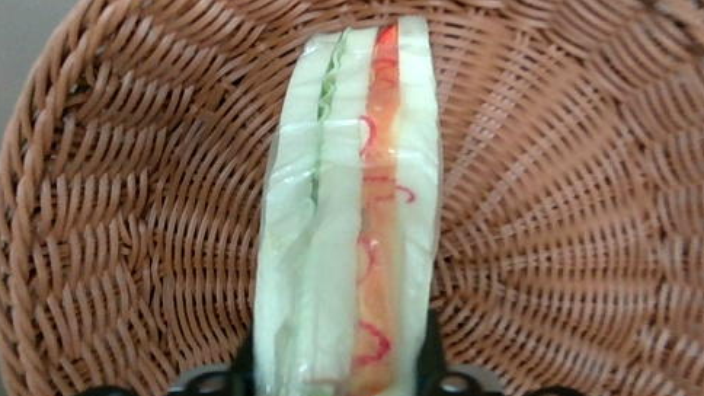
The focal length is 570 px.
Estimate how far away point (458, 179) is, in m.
0.236
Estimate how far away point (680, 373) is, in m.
0.224
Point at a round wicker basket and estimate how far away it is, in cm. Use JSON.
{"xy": [621, 165], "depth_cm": 23.2}
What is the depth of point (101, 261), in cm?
22.8
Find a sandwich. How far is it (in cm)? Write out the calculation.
Position in the image: (354, 223)
Edge pixels: (257, 249), (433, 265)
Apparent span = sqrt((433 - 257)^2 + (265 - 249)^2) = 177 px
Physical span: about 4.5 cm
Distance from the camera = focal length * physical span / apparent span = 570 * 4.5 / 177 = 14.5 cm
